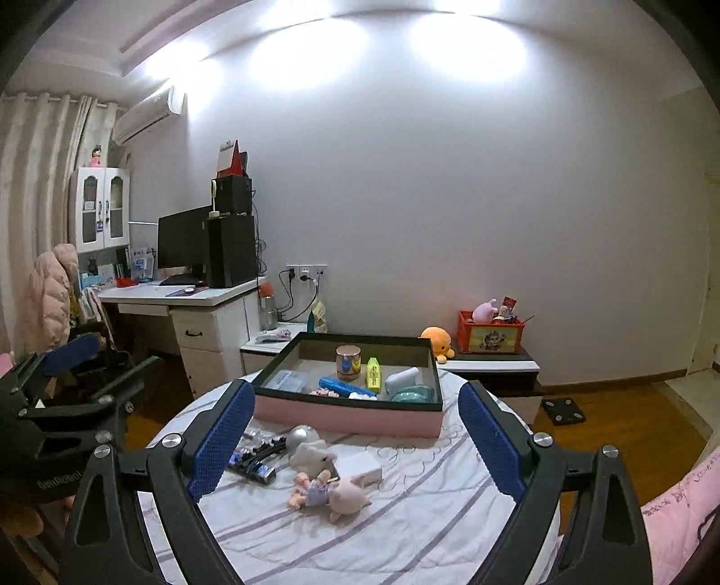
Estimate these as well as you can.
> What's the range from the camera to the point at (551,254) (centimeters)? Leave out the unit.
124.9
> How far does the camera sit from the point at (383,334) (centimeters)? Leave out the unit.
154.7
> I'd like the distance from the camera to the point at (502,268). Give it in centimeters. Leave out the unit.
133.0
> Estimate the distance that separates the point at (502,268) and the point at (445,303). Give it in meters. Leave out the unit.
0.376
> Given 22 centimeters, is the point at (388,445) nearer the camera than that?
No.
